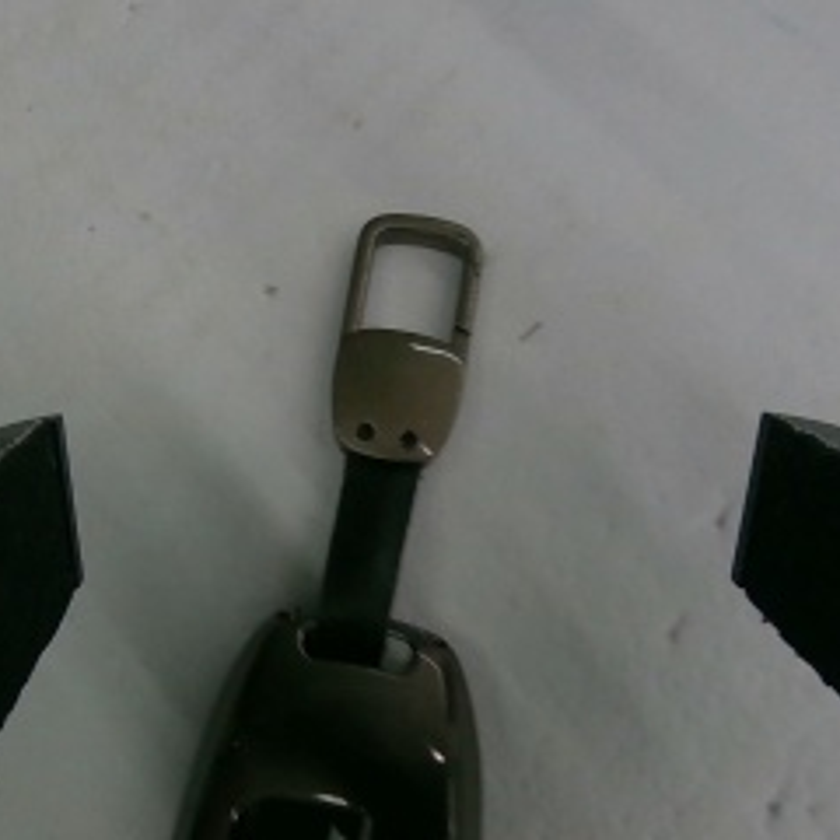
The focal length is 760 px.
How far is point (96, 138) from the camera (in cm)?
13.8
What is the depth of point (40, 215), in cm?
13.6
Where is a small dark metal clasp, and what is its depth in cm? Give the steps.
Position in the image: (400, 369)
Endpoints: (345, 328), (466, 348)
Size in pixels = √((466 − 345)² + (348 − 328)²) = 123 px
True size ≈ 1.9 cm
Distance = focal length × true size / size in pixels = 760 × 1.9 / 123 = 11.7 cm
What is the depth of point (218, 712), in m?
0.105
